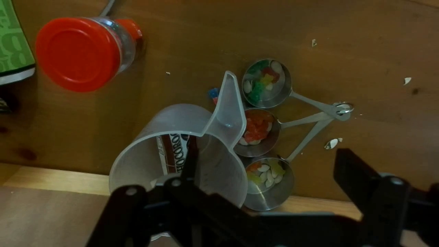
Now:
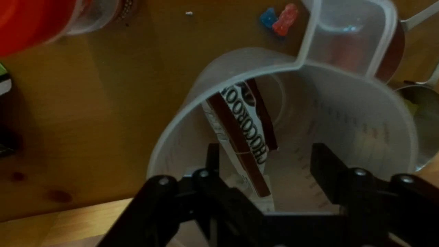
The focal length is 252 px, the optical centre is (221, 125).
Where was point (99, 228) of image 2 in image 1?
[53, 186]
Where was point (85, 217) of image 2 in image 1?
[42, 175]
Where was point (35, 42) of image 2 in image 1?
[93, 91]
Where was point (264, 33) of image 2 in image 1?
[208, 99]
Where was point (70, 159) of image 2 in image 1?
[49, 131]
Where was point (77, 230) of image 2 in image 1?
[35, 182]
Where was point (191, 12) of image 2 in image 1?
[169, 73]
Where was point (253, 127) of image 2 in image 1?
[181, 152]
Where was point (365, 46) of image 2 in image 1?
[229, 135]
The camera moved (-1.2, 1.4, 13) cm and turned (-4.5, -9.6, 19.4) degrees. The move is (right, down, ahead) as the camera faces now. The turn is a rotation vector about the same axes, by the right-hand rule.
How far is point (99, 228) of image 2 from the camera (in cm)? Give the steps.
Same point in image 1: (53, 186)
Lens distortion: small
Without the rotation = (53, 186) rotated by (4.5, 9.6, -19.4) degrees = (133, 202)
Shift in x = 133 − 99 = 34 px
Pixels from centre = 133 − 221 = -88 px
Depth = (focal length × move right − pixels from centre × move ahead) / shift = (252 × (-1.2) − (-88) × 13) / 34 = (-302.4 − (-1144)) / 34 = 841.6 / 34 = 24.8 cm
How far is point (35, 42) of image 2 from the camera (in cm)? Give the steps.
Same point in image 1: (93, 91)
Lens distortion: small
Without the rotation = (93, 91) rotated by (4.5, 9.6, -19.4) degrees = (134, 109)
Shift in x = 134 − 35 = 99 px
Pixels from centre = 134 − 221 = -87 px
Depth = (focal length × move right − pixels from centre × move ahead) / shift = (252 × (-1.2) − (-87) × 13) / 99 = (-302.4 − (-1131)) / 99 = 828.6 / 99 = 8.4 cm
